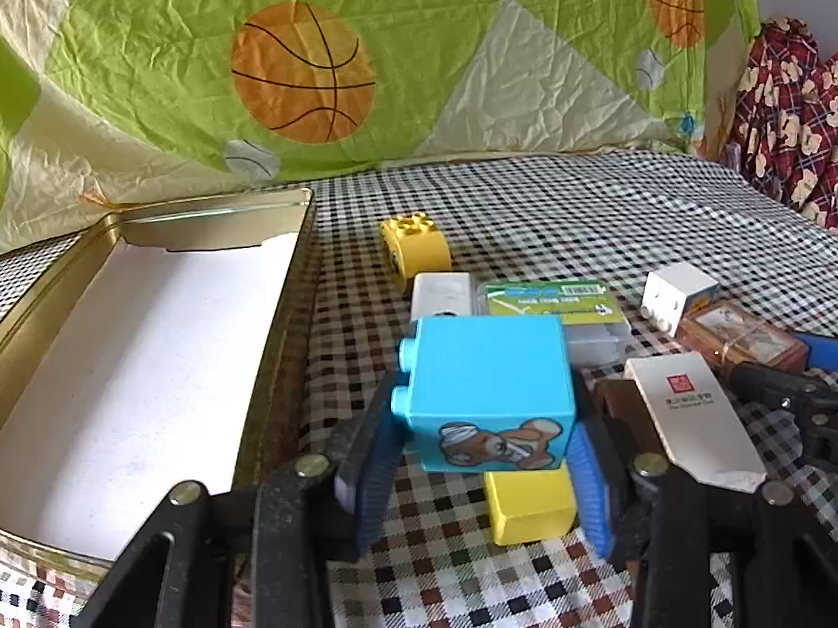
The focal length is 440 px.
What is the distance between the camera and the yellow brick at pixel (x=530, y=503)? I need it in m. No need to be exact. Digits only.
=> 0.13
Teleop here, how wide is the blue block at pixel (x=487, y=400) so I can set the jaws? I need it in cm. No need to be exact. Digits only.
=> 4
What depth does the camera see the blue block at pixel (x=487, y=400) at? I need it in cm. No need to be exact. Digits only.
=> 9
